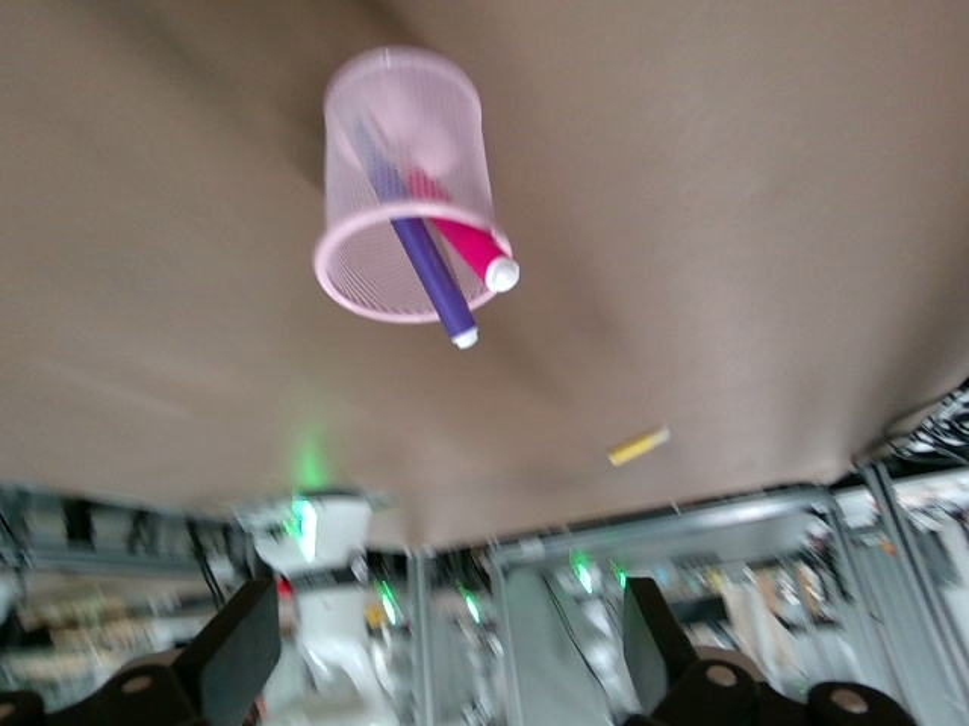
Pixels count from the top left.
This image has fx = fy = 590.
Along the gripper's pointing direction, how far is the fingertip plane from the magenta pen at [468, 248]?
9.8 centimetres.

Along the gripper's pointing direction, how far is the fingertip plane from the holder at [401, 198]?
7.6 centimetres.

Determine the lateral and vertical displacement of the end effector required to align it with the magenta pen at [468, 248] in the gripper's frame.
Right 0.1 centimetres; up 10.6 centimetres.

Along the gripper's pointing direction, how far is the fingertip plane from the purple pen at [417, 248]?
10.3 centimetres.

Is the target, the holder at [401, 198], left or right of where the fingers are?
Left.

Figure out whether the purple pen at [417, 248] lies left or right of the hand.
Left.

